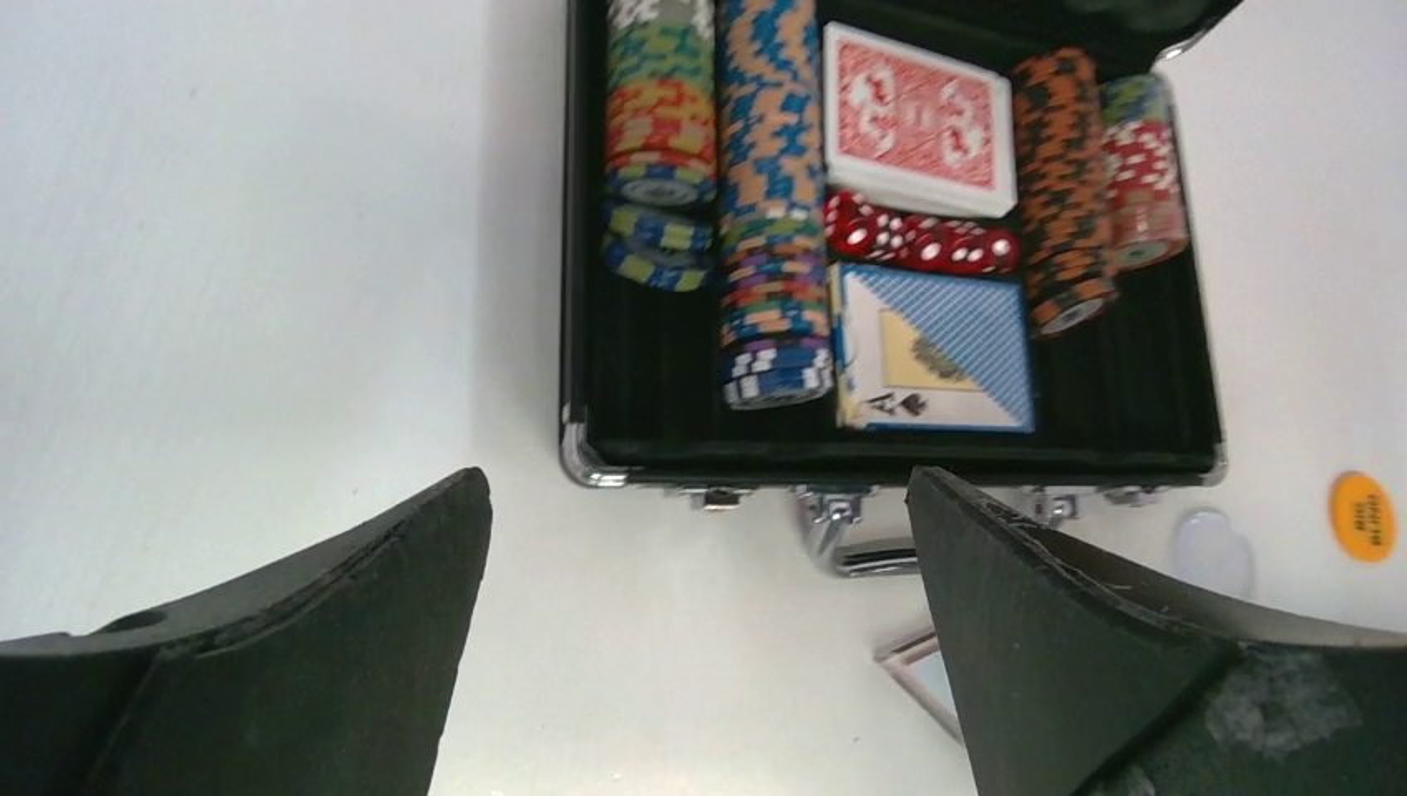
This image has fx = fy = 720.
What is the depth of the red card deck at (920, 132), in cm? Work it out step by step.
Real span ~ 7.1 cm
Endpoints: (920, 50), (920, 211)
Span in the image = 211 - 50 = 161 px
Distance = focal length * real span / span in the image = 720 * 7.1 / 161 = 31.8 cm
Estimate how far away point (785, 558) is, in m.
0.282
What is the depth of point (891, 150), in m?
0.293
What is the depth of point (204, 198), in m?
0.234
